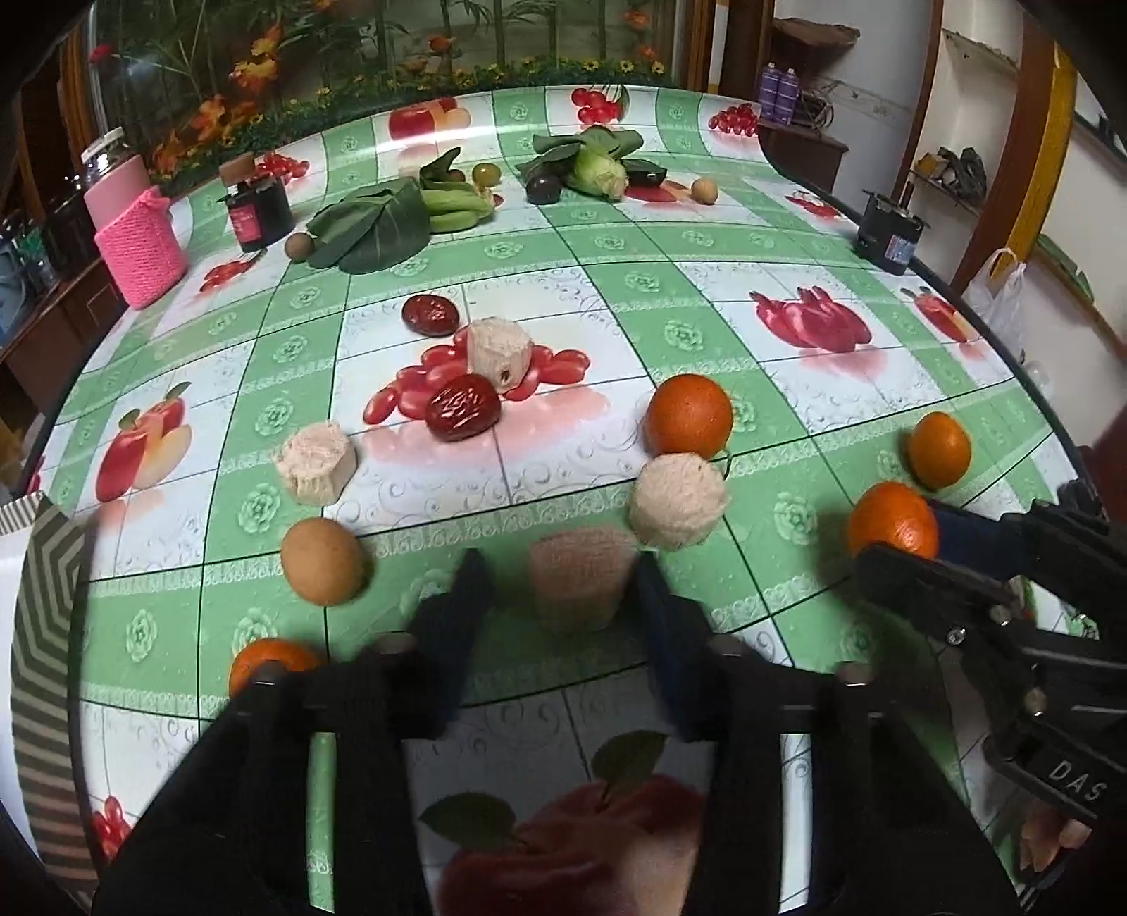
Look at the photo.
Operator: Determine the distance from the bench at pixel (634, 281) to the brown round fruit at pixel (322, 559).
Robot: roughly 20.3 centimeters
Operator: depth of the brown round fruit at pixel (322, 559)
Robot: I'd say 10.8 centimeters.
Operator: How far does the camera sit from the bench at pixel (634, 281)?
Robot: About 22.4 centimeters from the camera.
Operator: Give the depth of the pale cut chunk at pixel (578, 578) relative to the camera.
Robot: I'd estimate 10.9 centimeters.
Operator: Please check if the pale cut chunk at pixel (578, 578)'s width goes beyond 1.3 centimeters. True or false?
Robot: True.
